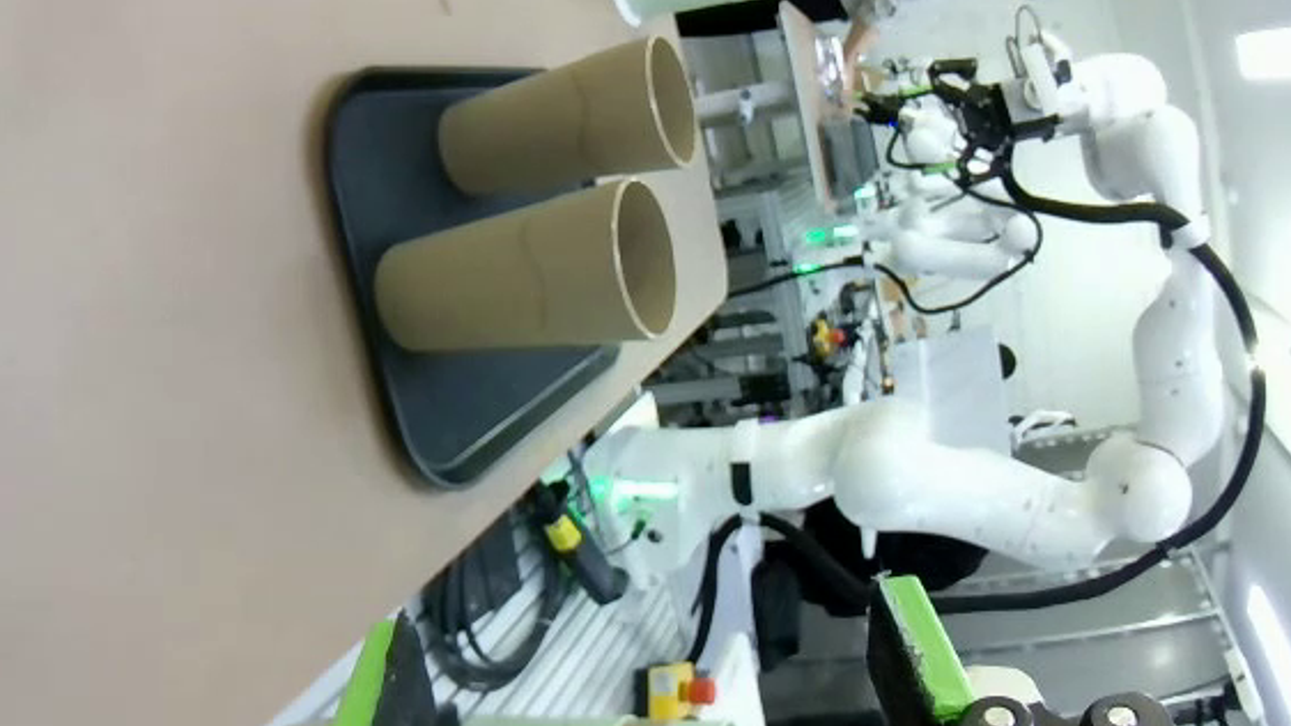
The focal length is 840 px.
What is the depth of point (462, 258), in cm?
44.0
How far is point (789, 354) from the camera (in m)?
2.326
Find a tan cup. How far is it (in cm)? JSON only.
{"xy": [612, 113], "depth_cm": 48.2}
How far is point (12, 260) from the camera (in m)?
0.268
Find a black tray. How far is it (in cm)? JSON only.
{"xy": [462, 407], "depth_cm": 53.6}
